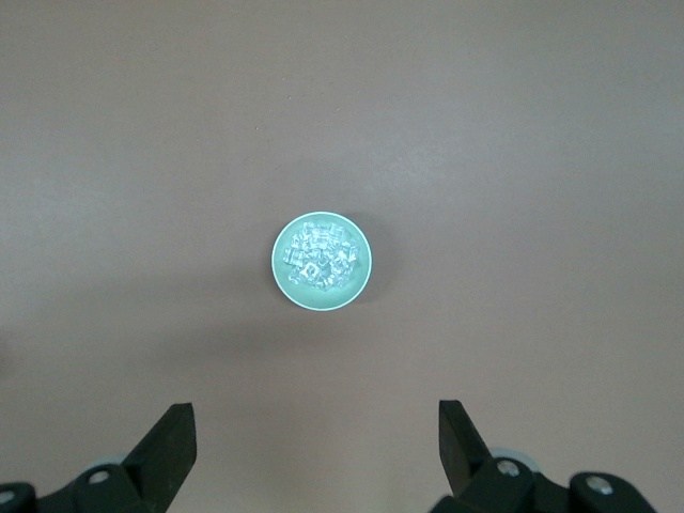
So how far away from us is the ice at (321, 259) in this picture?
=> About 594 mm.
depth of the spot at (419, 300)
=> Approximately 619 mm.
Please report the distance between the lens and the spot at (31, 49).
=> I'd say 575 mm.
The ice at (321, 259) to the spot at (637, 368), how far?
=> Straight line: 515 mm.
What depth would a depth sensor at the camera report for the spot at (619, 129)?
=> About 586 mm.
